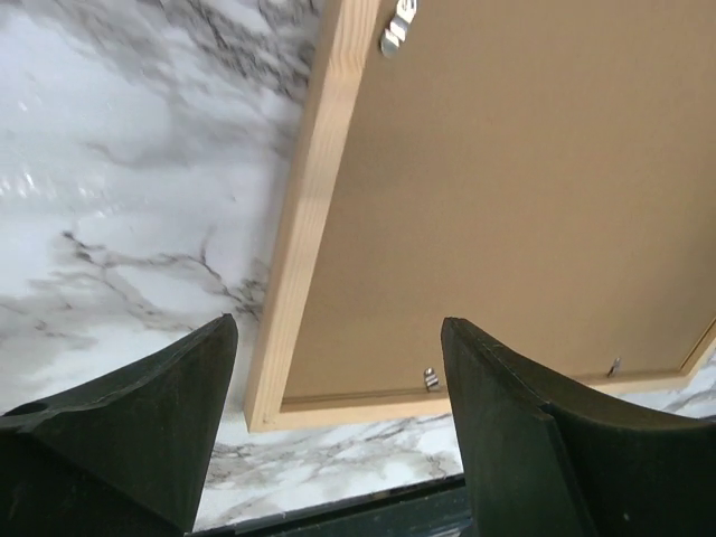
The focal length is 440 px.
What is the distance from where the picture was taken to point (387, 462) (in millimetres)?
341

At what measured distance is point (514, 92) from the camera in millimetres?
210

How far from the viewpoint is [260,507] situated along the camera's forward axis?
12.19 inches

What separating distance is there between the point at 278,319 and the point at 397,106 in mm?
114

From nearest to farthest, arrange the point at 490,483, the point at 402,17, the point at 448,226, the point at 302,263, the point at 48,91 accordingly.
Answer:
the point at 490,483 < the point at 48,91 < the point at 402,17 < the point at 302,263 < the point at 448,226

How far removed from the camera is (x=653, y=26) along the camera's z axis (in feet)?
0.728

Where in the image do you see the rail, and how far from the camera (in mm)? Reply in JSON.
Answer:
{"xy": [308, 212], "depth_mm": 192}

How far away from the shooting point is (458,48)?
19.0 cm

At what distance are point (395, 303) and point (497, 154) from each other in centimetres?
9.6

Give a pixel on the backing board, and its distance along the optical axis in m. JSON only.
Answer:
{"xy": [537, 189], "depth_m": 0.246}

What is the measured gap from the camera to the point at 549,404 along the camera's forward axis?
7.6 cm

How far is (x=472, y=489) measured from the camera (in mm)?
114

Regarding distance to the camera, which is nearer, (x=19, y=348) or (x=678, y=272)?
(x=19, y=348)

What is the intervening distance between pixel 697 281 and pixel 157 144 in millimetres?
413

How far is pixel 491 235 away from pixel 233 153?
14.7 centimetres

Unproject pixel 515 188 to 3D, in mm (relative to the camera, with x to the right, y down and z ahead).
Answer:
(85, -47, 240)

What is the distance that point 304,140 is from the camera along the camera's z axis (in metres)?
0.182

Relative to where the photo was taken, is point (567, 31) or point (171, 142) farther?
point (567, 31)

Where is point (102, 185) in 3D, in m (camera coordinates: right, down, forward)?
(-0.102, -0.035, 0.172)
